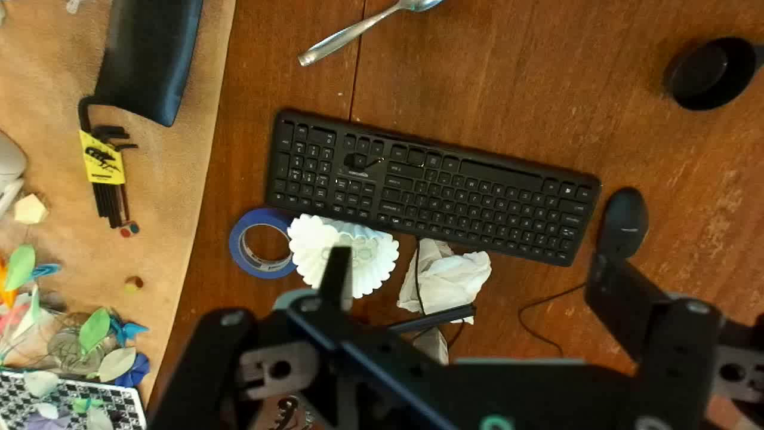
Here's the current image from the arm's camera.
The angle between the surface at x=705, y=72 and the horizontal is 1 deg.
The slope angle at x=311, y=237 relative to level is 20 deg.
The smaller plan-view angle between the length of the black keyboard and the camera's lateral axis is 12 deg.
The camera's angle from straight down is 25 deg.
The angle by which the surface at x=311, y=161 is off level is 3 deg.
